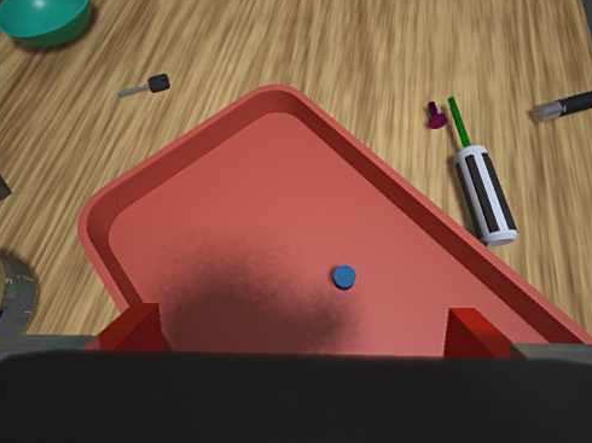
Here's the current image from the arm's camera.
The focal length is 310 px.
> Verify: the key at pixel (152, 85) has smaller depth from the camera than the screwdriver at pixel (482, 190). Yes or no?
No
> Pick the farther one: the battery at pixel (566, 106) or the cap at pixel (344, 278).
battery
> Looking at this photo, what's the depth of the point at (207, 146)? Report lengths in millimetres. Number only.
267
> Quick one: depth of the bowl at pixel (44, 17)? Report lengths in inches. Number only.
14.3
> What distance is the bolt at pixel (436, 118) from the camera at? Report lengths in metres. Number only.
0.259
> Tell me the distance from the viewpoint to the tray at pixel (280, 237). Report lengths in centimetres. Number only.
23.6
